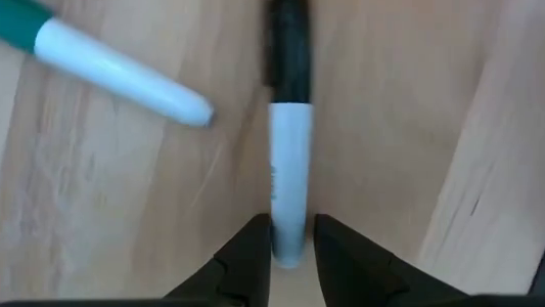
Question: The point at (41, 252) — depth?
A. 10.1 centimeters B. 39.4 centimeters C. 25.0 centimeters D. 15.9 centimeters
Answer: A

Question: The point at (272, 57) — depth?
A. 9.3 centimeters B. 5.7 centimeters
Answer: A

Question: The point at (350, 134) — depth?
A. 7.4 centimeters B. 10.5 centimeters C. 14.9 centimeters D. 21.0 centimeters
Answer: B

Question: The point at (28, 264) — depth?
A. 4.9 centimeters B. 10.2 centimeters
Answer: B

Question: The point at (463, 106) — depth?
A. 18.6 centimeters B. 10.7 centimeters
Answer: B

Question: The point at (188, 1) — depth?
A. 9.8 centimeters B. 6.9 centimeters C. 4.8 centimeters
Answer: A

